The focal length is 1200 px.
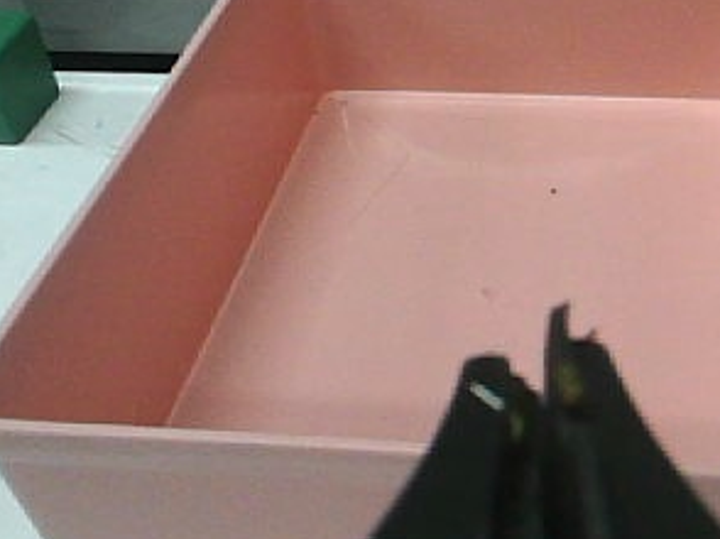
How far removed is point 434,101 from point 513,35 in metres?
0.055

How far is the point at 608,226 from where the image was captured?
0.520 m

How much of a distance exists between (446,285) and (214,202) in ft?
0.331

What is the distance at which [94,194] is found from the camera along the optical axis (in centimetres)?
41.8

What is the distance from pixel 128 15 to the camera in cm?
65.1

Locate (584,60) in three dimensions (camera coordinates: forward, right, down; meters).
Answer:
(0.578, 0.109, -0.102)

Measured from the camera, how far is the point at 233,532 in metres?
0.362

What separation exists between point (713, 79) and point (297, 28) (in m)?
0.205

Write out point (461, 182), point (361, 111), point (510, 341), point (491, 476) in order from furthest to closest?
point (361, 111)
point (461, 182)
point (510, 341)
point (491, 476)

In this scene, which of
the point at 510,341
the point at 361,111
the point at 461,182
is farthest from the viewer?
the point at 361,111

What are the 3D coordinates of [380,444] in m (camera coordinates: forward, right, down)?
(0.321, 0.006, 0.045)

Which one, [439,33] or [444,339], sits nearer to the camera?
[444,339]

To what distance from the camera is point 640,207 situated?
527 mm

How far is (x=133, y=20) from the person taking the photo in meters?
0.652

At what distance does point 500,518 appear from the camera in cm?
8.6

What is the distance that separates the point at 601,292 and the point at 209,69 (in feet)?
0.600

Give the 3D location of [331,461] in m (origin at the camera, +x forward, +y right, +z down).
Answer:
(0.327, -0.007, 0.049)

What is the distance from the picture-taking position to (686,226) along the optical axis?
0.513m

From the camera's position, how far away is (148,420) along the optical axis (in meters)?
0.460

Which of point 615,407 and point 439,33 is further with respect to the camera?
point 439,33

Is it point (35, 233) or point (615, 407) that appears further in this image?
point (35, 233)

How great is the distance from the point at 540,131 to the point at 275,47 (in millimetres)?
132

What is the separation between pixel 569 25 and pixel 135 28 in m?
0.237
